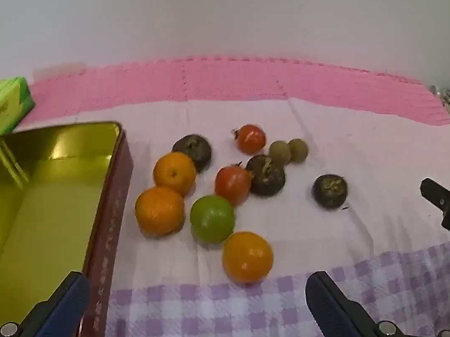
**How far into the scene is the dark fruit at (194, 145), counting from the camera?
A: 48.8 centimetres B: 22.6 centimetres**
B

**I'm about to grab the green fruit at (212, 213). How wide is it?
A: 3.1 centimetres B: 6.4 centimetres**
A

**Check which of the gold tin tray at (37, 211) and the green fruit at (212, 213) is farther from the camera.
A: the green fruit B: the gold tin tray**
B

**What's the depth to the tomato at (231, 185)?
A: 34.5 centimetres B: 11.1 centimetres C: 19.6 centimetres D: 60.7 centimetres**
C

